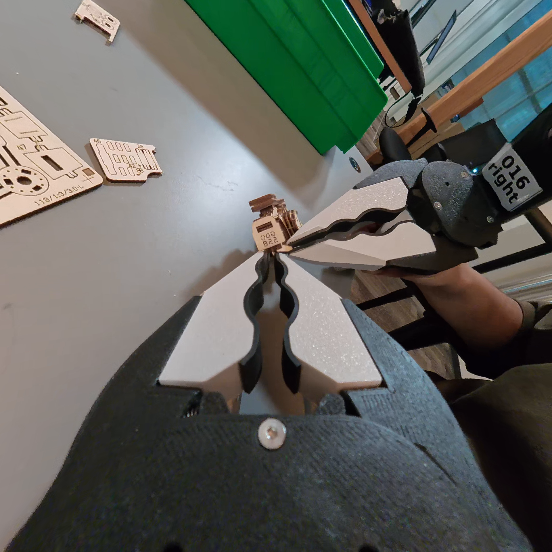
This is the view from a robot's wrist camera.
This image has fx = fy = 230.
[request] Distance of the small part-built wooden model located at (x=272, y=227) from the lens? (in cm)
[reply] Roughly 14.9 centimeters
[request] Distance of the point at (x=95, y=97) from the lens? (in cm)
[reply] Roughly 14.9 centimeters
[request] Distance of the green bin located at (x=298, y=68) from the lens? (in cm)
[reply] Roughly 27.4 centimeters
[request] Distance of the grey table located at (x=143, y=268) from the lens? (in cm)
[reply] Roughly 13.0 centimeters
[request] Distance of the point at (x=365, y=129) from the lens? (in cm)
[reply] Roughly 30.0 centimeters
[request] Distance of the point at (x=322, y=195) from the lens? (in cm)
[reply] Roughly 30.2 centimeters
